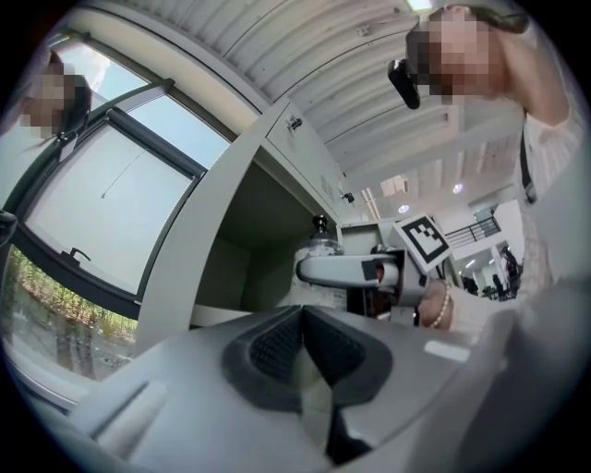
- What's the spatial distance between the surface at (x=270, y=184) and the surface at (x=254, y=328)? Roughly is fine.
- 24 centimetres
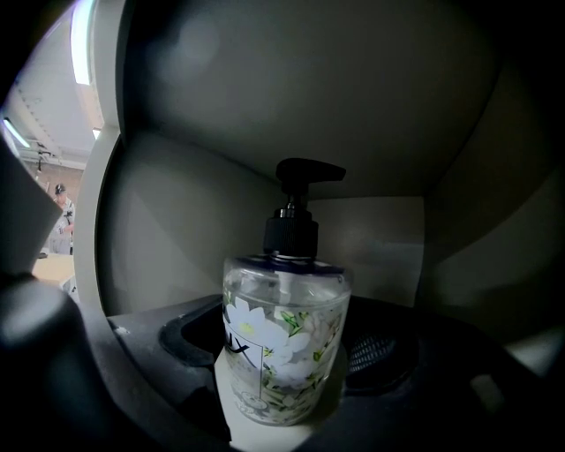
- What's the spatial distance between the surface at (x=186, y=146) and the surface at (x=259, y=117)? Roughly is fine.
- 10 centimetres
